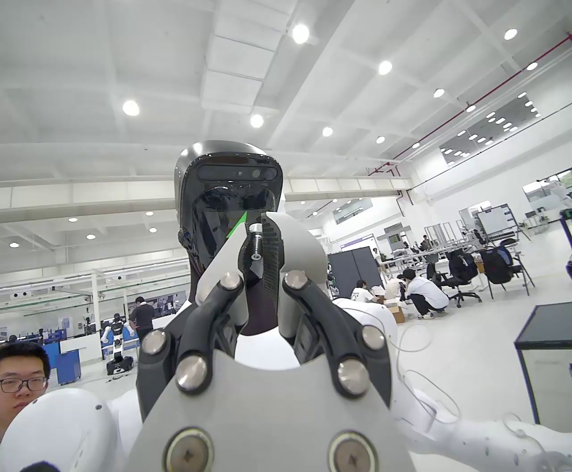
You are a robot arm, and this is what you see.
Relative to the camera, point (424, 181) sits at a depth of 6.69m.
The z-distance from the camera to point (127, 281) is 5.86m.
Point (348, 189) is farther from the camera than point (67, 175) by 2.18m.
